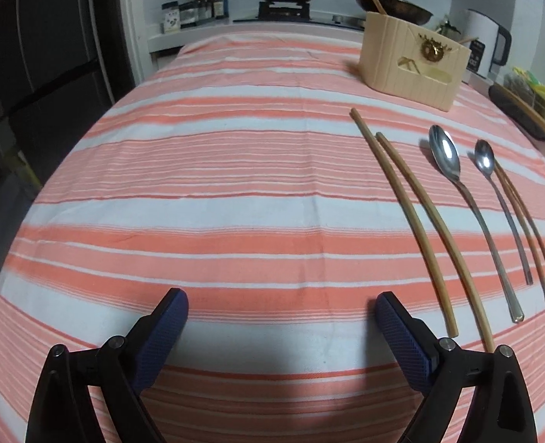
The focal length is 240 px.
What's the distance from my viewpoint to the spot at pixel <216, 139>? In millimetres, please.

199 millimetres

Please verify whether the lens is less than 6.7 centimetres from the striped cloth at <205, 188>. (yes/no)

No

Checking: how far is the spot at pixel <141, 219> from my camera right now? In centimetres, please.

14.4 centimetres

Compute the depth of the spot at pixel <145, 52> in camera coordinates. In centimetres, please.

50.8 centimetres

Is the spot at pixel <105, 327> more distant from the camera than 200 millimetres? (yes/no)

No

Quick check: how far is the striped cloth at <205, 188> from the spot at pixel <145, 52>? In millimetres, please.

685 millimetres

